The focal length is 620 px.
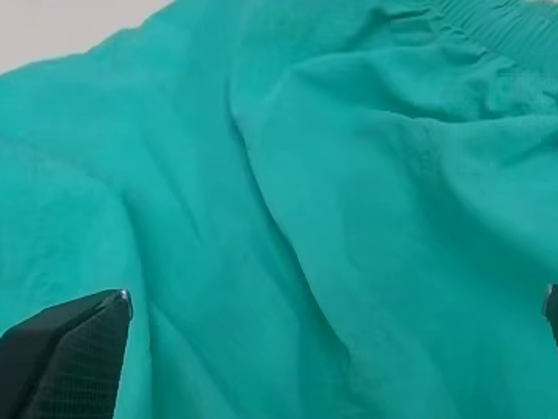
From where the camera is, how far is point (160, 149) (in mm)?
214

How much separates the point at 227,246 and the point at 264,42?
0.086 metres

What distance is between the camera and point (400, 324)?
16.5 centimetres

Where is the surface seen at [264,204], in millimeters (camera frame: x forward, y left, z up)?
(193, 4, 1)

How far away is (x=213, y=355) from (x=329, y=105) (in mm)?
90

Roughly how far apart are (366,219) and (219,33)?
0.107 m

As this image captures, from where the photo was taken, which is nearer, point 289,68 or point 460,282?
point 460,282

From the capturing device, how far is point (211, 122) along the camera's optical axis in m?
0.215

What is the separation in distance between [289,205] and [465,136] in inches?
2.20

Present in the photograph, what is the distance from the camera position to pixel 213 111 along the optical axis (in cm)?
21.8

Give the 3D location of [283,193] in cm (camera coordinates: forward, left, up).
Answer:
(18.9, -0.1, 0.5)

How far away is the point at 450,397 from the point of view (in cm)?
15.2

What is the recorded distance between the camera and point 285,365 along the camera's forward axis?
164 mm

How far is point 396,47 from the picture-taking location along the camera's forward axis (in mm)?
216

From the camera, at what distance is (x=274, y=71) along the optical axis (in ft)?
0.736

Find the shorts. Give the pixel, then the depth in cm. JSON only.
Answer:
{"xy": [418, 265], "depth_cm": 17.4}
